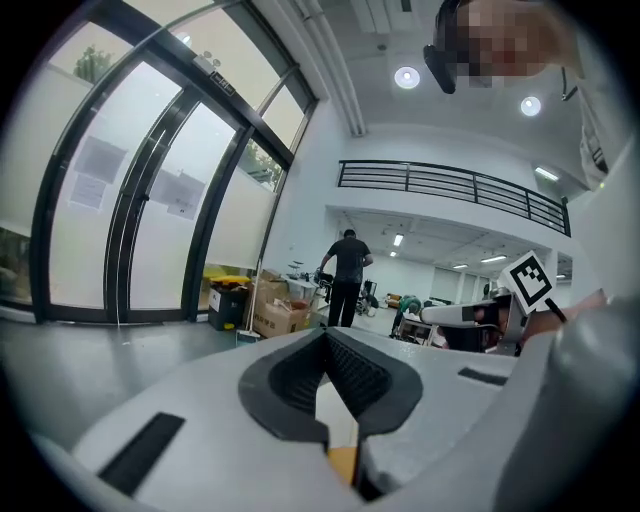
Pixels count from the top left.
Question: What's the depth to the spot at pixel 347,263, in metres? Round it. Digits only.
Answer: 2.2

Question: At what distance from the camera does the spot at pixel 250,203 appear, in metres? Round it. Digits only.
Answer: 2.0

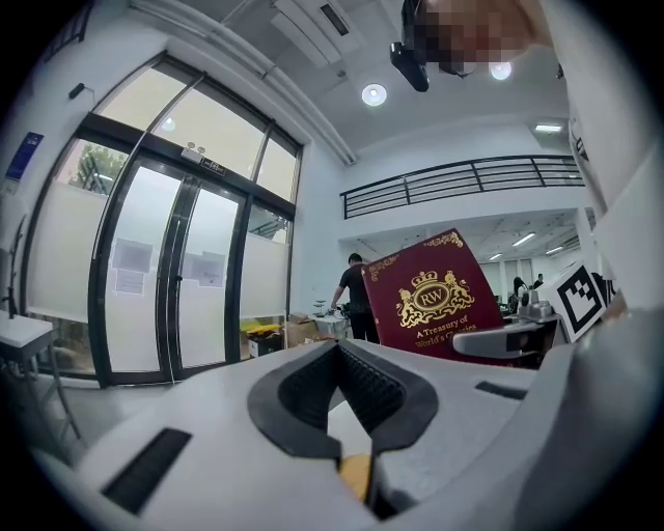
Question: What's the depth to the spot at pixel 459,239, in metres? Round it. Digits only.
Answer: 0.2

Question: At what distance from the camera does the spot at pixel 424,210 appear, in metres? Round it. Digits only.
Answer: 2.7

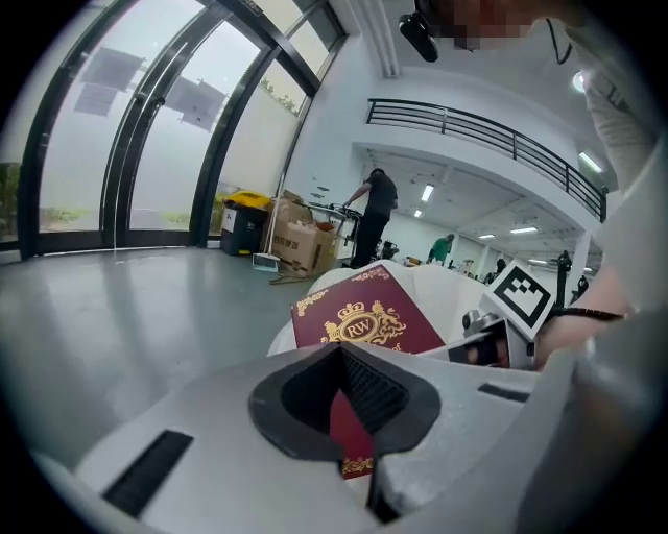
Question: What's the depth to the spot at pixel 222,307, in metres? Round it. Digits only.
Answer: 0.7

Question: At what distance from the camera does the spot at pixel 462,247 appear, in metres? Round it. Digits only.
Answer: 5.9

